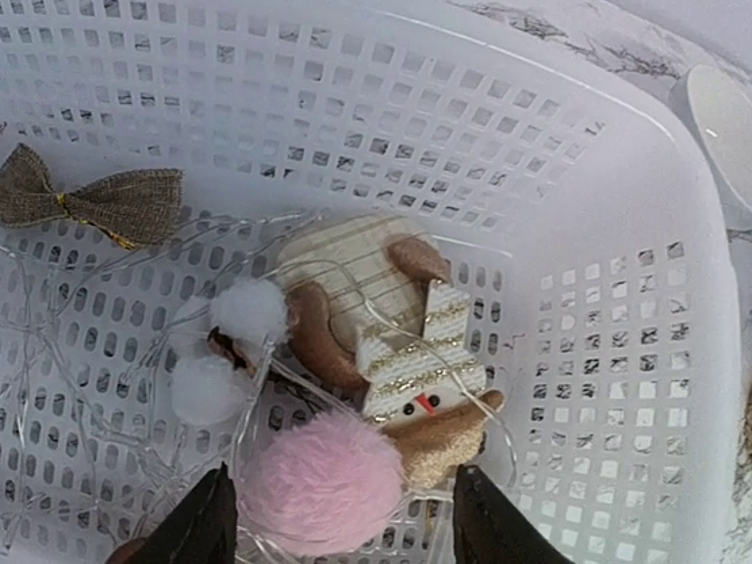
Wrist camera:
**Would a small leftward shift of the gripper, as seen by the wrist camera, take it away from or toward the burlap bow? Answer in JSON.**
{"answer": "toward"}

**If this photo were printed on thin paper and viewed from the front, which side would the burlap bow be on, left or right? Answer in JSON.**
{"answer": "left"}

